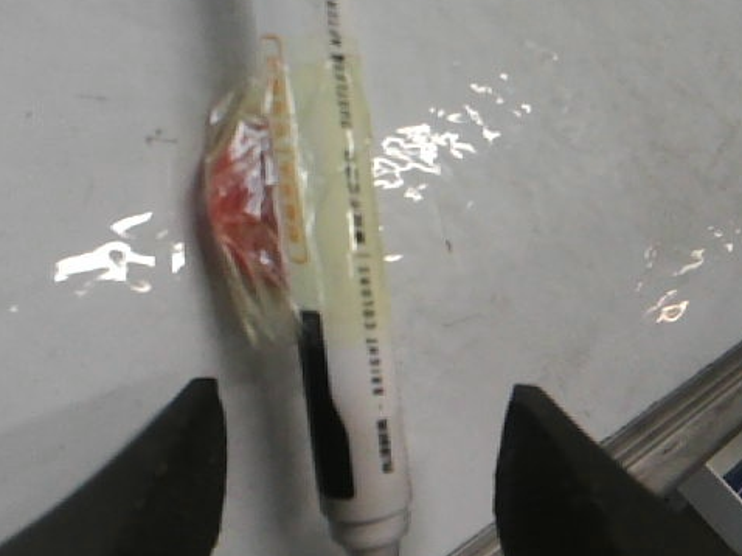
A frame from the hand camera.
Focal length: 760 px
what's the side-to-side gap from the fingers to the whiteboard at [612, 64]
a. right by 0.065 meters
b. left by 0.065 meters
a
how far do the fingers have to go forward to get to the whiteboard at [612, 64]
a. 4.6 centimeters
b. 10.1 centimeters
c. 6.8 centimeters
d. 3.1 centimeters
b
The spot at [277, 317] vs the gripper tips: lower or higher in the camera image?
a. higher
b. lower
a
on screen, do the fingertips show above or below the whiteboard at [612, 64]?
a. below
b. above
a
